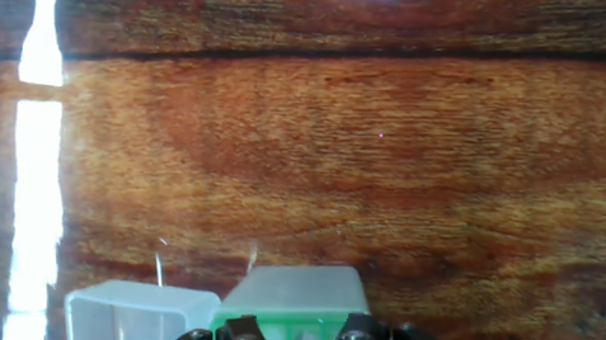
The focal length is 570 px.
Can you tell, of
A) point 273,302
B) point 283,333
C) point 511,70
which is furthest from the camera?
point 511,70

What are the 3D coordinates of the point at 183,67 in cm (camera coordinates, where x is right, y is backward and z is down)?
(-9.0, -43.1, -7.7)

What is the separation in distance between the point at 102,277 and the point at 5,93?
0.156 m

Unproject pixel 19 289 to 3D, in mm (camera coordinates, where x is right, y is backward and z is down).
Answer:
(-215, -443, 91)

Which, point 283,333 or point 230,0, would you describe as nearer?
point 283,333

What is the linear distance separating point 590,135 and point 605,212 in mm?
59

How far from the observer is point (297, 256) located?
434 mm

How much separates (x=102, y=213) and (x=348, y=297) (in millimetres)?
212

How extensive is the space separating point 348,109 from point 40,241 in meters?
0.254

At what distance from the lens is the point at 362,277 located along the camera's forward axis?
43.3 centimetres

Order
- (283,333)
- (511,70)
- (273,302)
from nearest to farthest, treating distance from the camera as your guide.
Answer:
1. (283,333)
2. (273,302)
3. (511,70)

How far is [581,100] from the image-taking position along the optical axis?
0.422m

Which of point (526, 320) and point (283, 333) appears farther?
point (526, 320)

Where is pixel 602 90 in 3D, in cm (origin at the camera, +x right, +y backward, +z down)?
(22.1, -42.1, -5.8)

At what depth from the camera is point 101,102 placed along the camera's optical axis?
0.435 m

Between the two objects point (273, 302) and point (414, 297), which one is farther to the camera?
point (414, 297)

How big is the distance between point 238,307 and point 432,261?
177mm

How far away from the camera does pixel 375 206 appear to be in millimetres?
431

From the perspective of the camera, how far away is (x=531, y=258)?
0.428 meters

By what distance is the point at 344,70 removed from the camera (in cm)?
42.7

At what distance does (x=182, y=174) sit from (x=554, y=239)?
0.283 meters

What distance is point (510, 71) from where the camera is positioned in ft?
1.388

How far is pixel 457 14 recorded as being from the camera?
1.386 ft
